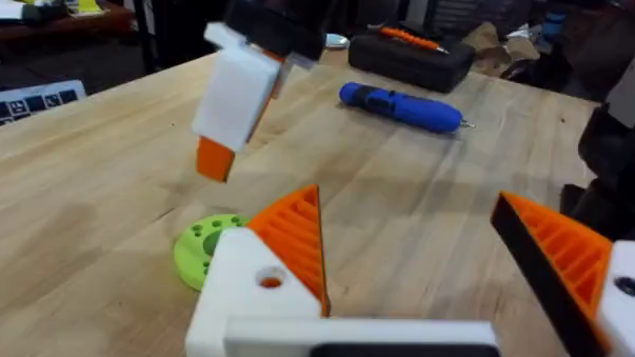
Input: What margin of depth does the point at [305, 133] have over the point at [464, 255]?
Output: 182 millimetres
Input: Between the point at [292, 55] and the point at [53, 63], what's closest to the camera?
Output: the point at [292, 55]
Input: Which is farther away in this picture, the point at [581, 303] or the point at [27, 319]?
Output: the point at [27, 319]
